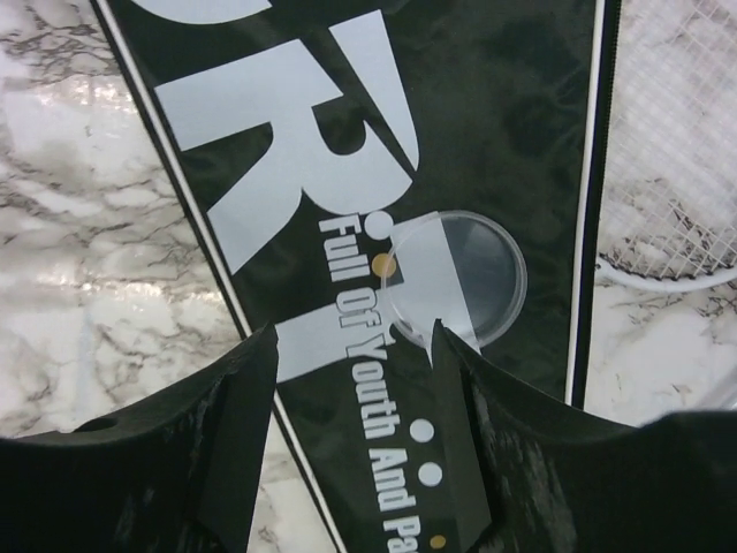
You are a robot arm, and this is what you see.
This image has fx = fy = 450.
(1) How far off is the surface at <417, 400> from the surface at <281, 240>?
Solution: Looks like 10.3 centimeters.
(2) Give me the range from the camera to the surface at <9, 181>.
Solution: 20.9 centimeters.
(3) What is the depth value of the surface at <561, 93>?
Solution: About 19.0 centimeters from the camera.
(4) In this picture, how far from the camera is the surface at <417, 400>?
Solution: Its depth is about 22.7 centimeters.
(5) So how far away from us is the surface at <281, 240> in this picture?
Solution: 21.1 centimeters from the camera.
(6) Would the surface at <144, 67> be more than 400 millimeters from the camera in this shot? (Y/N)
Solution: N
